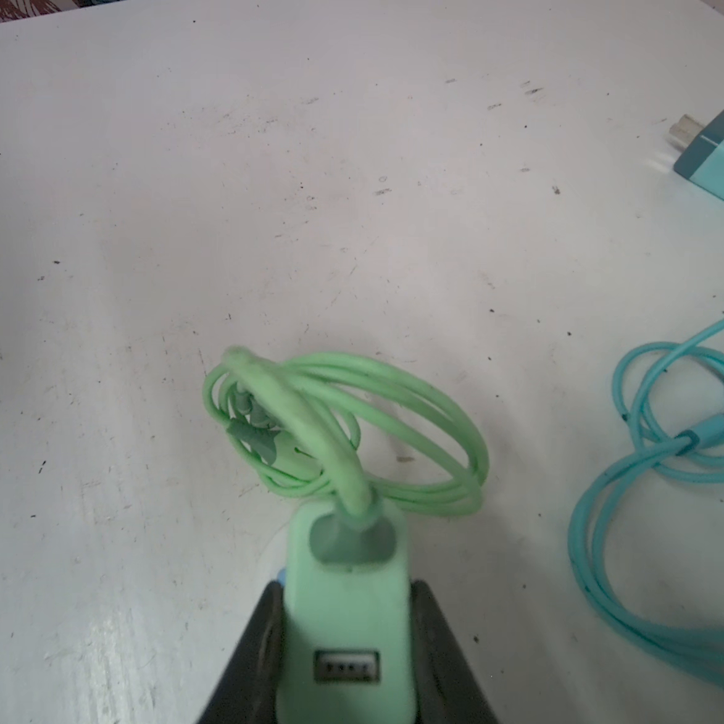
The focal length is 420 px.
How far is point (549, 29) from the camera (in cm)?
34.6
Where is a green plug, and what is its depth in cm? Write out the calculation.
Pixel: (343, 640)
Edges: (284, 620), (411, 620)
Span in pixels = 411 − 284 = 127 px
Physical span ≈ 2.4 cm
Depth = focal length × physical span ÷ span in pixels = 420 × 2.4 ÷ 127 = 7.9 cm
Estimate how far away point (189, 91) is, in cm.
30.2
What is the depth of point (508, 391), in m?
0.200
